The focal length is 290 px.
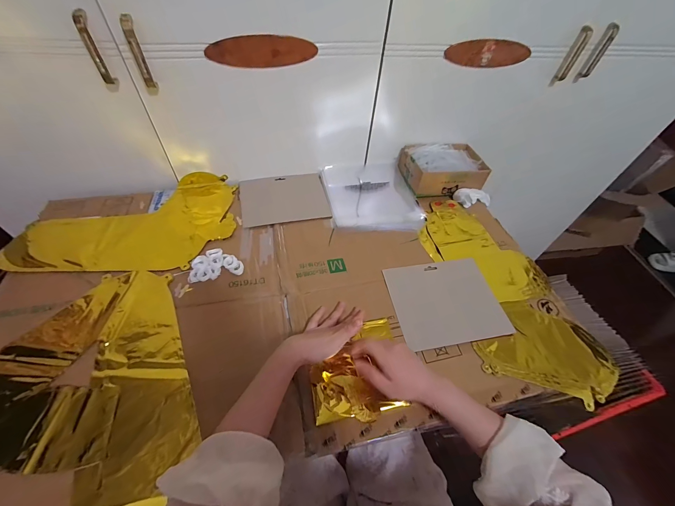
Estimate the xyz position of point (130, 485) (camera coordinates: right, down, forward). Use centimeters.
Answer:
(-25.0, 28.1, 35.0)

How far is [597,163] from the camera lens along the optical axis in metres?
1.039

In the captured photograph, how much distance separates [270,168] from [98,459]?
604mm

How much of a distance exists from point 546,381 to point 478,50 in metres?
0.647

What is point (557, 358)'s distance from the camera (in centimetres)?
49.4

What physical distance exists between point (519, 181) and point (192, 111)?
48.72 inches

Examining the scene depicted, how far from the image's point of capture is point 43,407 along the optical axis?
0.393m

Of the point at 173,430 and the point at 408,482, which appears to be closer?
the point at 173,430

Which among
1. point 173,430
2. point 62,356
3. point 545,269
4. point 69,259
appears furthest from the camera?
point 545,269

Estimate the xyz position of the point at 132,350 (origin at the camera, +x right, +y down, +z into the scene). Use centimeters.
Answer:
(-31.3, 14.8, 44.2)

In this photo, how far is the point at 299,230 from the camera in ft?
2.030

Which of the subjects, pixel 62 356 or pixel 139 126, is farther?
pixel 139 126

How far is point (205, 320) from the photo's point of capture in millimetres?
478

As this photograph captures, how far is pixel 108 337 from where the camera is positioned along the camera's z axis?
450 mm

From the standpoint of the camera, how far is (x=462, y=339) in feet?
1.633

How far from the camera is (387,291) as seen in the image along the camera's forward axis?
0.546 metres

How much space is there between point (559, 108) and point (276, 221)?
1019 millimetres

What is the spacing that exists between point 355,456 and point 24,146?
35.82 inches

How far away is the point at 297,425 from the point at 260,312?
0.184 metres

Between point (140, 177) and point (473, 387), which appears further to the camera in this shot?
point (140, 177)

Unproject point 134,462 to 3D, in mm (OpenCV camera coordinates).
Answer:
(-253, 262, 362)

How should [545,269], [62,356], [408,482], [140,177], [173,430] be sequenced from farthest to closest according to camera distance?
[545,269]
[140,177]
[408,482]
[62,356]
[173,430]

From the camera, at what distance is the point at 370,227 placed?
0.650 meters
